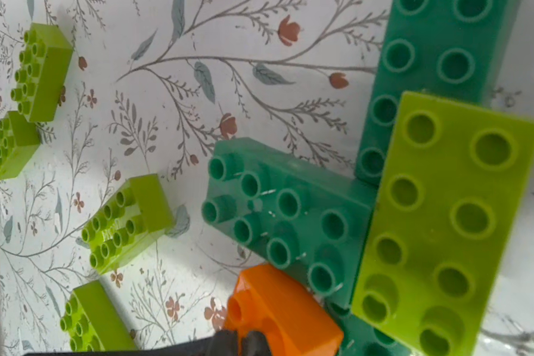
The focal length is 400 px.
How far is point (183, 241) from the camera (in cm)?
22.6
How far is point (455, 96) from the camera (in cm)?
11.4
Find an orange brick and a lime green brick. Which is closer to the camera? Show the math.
Orange brick: pixel (273, 305), depth ≈ 13.0 cm
Lime green brick: pixel (460, 156), depth ≈ 9.7 cm
Comparison: 9.7 < 13.0
Closer: lime green brick
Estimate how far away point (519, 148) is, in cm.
9.0
